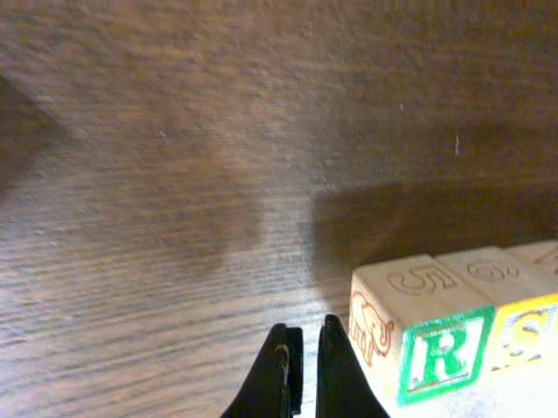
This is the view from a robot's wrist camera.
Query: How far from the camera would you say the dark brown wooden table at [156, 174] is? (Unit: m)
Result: 0.095
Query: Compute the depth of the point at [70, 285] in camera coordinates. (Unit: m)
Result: 0.099
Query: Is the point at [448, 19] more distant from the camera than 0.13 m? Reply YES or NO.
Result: NO
